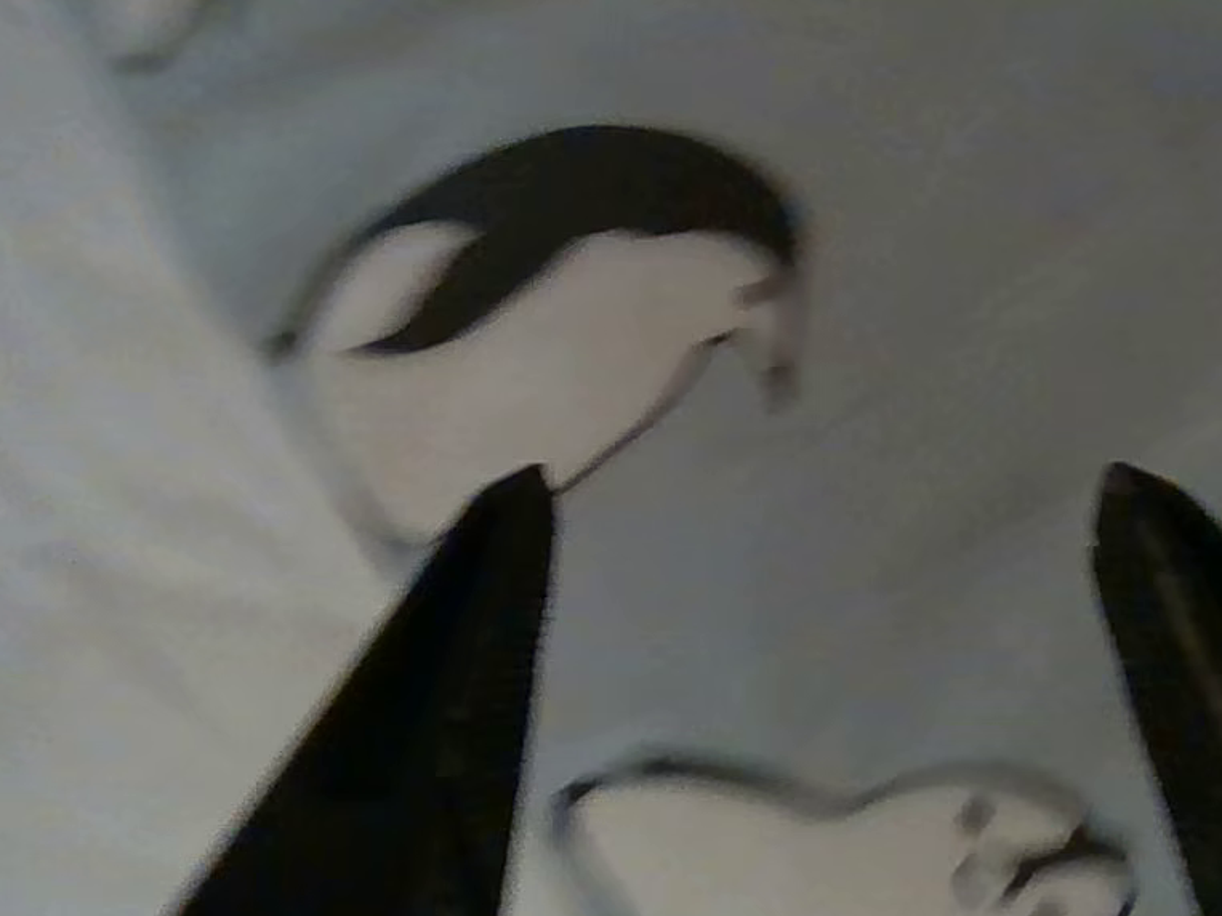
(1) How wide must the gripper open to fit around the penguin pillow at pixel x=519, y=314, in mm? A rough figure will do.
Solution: 54
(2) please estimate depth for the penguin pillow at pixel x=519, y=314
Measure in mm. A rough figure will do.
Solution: 180
